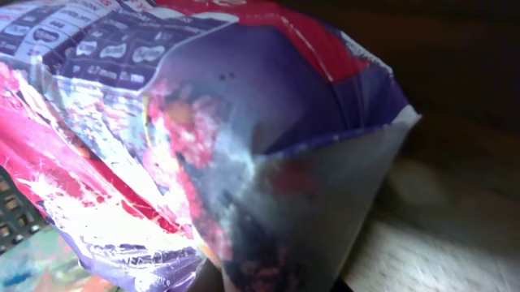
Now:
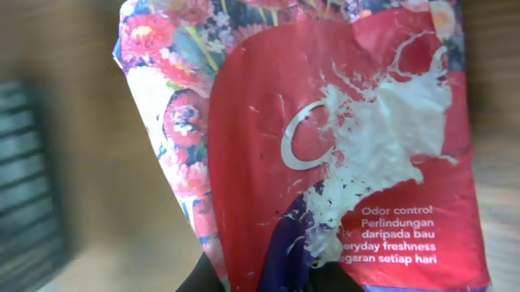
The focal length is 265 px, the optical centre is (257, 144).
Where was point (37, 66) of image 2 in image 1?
out of view
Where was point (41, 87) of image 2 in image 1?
out of view
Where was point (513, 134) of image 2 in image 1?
out of view
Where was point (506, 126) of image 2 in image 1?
out of view
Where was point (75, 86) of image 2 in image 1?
out of view
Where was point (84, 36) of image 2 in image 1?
out of view
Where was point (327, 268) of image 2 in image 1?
on the gripper
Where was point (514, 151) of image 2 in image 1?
out of view
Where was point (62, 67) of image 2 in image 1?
out of view
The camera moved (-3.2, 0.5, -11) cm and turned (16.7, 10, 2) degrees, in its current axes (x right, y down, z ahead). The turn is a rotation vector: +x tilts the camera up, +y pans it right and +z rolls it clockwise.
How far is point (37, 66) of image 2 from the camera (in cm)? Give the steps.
In image 1: out of view, so can't triangulate
Depth ≈ 42.4 cm
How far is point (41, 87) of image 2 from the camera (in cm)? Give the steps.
In image 1: out of view, so can't triangulate
Depth ≈ 42.2 cm
